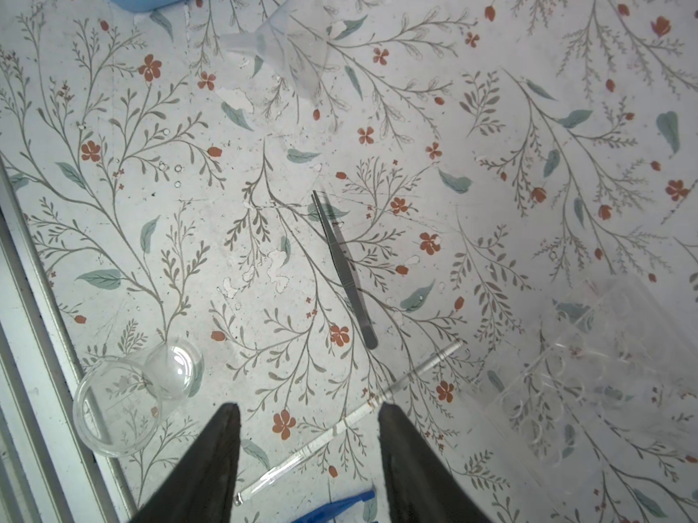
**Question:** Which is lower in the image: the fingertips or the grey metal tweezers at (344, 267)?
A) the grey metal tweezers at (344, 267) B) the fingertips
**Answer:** B

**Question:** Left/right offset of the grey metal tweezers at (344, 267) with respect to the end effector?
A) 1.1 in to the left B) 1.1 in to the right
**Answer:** B

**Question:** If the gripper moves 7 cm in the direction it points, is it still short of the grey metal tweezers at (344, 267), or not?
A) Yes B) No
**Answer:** A

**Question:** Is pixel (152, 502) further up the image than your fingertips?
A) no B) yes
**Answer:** A

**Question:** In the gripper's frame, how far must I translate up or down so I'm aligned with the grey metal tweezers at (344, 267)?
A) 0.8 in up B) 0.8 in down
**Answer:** B

